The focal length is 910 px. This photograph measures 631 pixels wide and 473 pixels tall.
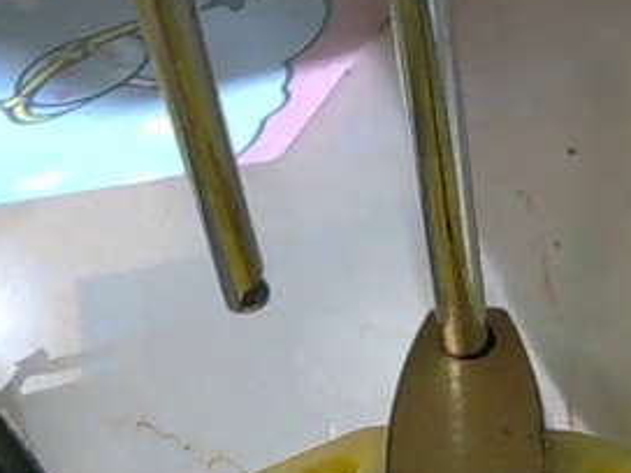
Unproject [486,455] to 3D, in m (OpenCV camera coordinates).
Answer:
(0.014, 0.018, 0.074)

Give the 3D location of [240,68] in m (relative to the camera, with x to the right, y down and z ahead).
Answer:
(-0.009, -0.022, 0.118)

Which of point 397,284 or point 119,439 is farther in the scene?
point 119,439

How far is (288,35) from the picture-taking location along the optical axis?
11.3 centimetres

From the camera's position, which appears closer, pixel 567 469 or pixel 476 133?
pixel 567 469

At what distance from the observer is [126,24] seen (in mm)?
101

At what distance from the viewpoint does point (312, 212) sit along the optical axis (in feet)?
0.472

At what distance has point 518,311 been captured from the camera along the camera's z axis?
10.4 centimetres

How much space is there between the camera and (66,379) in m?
0.322

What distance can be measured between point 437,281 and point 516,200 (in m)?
0.024

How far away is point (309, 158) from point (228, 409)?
0.072 meters

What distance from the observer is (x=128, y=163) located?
0.142 m

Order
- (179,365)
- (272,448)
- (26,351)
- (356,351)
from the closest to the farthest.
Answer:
(356,351) → (272,448) → (179,365) → (26,351)

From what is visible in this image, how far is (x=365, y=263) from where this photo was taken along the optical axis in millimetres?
132

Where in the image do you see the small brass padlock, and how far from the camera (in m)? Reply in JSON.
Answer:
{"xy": [465, 409], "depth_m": 0.077}

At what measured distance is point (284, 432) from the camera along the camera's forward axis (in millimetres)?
171

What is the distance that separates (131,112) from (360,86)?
3.0 centimetres

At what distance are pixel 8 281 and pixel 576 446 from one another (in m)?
0.329
